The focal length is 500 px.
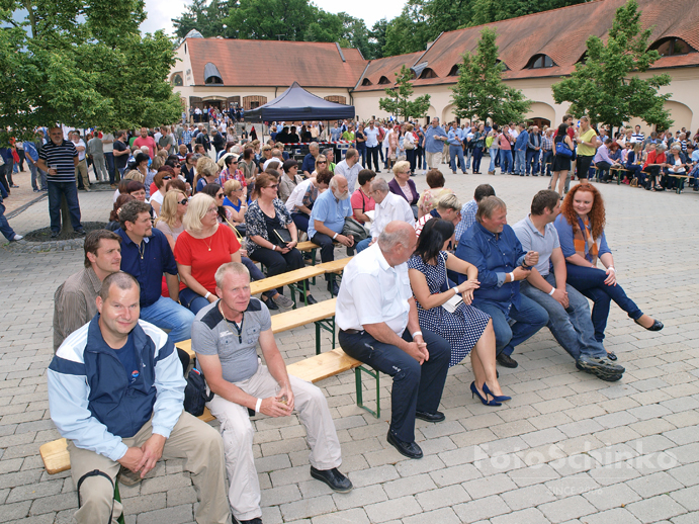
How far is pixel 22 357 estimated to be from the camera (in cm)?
507

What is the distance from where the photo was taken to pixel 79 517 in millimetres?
2525

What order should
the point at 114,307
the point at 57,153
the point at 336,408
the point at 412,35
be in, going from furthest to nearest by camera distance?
the point at 412,35, the point at 57,153, the point at 336,408, the point at 114,307

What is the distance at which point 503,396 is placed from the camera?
13.9 ft

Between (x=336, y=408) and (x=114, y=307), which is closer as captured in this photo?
(x=114, y=307)

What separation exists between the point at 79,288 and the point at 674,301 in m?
6.74

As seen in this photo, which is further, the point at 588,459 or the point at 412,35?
the point at 412,35

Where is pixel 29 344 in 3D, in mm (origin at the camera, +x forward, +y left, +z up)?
(5360, 3452, -890)

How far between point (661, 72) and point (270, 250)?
85.0 feet

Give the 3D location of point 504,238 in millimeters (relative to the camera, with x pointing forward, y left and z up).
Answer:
(4673, -1452, 223)

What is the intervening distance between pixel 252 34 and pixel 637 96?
5820 cm

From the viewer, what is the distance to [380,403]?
14.3 feet

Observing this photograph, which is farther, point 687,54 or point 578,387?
point 687,54

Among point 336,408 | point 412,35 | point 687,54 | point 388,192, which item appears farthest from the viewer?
point 412,35

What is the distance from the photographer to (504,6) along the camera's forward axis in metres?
41.7

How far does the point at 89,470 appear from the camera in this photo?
2.68m

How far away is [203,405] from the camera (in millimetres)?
3298

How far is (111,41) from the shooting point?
13.2m

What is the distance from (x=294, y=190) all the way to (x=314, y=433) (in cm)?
533

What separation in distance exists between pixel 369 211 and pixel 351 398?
3652mm

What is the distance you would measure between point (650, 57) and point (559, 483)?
758 inches

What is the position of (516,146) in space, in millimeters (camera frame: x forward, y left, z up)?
(18441, -6180, 4289)

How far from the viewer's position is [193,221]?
480 cm
